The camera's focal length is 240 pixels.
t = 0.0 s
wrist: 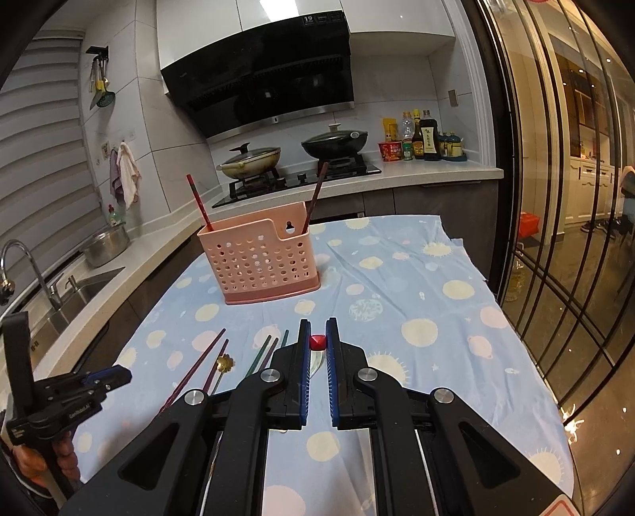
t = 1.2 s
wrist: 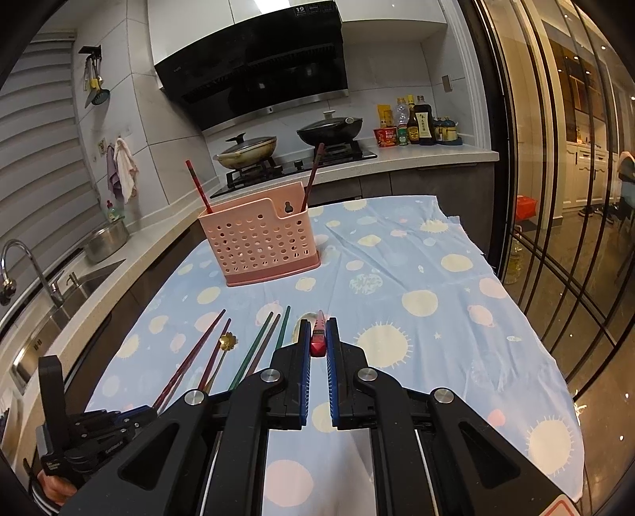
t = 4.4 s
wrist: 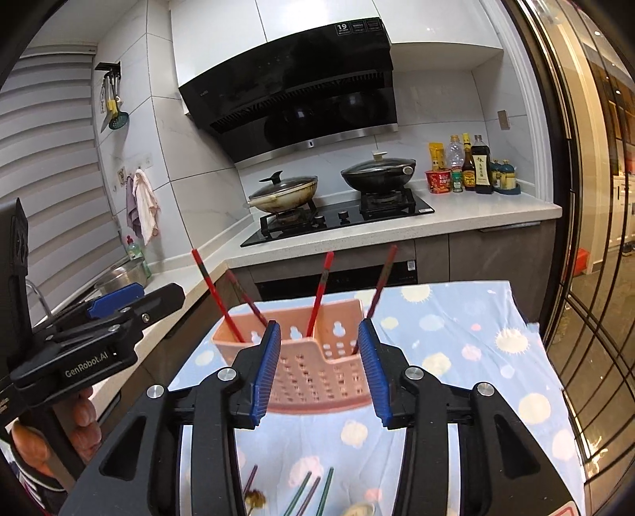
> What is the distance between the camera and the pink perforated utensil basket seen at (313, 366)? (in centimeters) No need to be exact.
roughly 26 centimeters
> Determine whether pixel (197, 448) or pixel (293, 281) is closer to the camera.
pixel (197, 448)
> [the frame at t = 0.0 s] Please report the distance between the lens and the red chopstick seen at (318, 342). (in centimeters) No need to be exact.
roughly 12 centimeters
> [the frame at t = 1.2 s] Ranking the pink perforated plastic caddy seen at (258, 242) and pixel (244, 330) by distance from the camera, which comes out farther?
the pink perforated plastic caddy seen at (258, 242)
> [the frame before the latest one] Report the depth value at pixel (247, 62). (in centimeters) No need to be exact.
roughly 81 centimeters
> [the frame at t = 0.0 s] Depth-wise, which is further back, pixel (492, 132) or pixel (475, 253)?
pixel (475, 253)
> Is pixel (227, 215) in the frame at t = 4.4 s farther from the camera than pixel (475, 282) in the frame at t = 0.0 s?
yep
